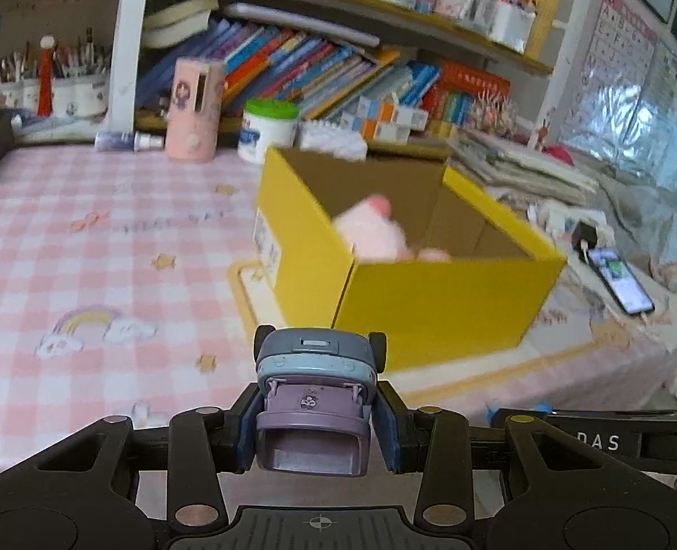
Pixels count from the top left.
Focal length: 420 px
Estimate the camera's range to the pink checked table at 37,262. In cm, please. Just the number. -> 36.0
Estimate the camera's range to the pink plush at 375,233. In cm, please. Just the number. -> 32.3
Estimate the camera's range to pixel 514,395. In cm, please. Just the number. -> 38.1
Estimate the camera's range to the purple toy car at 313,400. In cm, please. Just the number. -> 11.8
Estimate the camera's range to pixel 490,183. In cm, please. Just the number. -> 80.7
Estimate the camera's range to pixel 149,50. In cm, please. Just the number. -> 66.2
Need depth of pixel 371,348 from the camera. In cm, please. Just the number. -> 13.3
